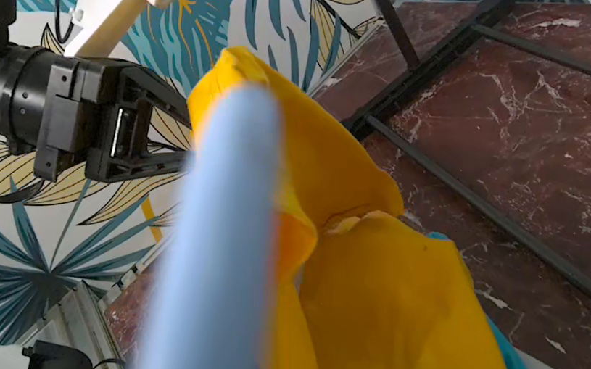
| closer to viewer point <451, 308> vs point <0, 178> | Point <451, 308> |
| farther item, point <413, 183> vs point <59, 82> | Point <413, 183> |
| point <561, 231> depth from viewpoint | 49 cm |
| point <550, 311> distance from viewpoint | 45 cm |
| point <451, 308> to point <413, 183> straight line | 32 cm |
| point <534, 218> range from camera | 51 cm |
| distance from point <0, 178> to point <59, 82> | 52 cm |
